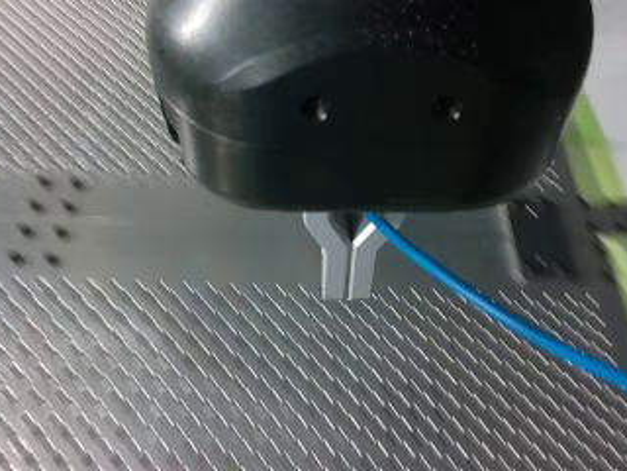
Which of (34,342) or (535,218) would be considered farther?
(535,218)

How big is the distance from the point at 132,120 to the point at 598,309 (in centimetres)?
49.2

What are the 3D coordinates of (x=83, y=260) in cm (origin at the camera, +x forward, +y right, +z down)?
(52.0, -20.2, 2.2)

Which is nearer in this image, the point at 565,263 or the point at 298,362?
the point at 298,362

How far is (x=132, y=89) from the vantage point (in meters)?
0.662

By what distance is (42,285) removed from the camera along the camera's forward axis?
1.642ft

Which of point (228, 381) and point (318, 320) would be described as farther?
point (318, 320)

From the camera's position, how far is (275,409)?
450 mm

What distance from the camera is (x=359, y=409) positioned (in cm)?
45.5

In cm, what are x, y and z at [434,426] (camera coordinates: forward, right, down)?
(45.2, 9.2, 14.6)

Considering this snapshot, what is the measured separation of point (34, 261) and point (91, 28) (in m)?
0.345

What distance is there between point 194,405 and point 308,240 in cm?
18.4

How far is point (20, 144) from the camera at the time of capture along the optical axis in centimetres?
59.8

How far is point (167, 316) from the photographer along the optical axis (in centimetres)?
49.2

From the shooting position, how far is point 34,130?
0.611m

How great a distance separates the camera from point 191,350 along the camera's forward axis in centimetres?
47.4

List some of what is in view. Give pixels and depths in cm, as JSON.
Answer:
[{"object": "perforated table", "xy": [126, 373], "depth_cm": 45.8}]

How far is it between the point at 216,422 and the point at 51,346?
0.480 feet
